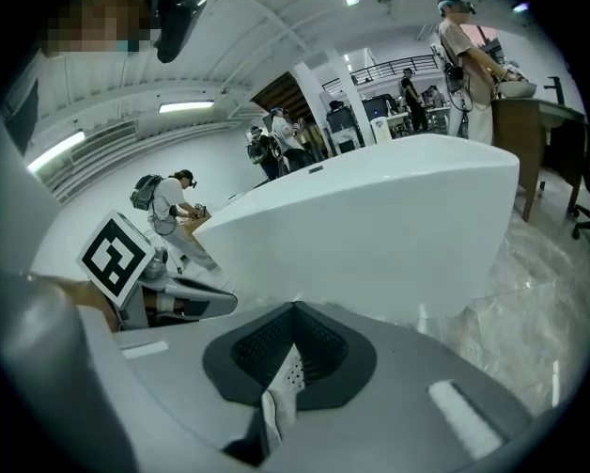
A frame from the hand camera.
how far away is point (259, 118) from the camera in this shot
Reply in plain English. About 14.1 ft.
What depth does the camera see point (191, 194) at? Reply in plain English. It's about 9.3 ft away.
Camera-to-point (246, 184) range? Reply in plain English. 14.0 ft from the camera.
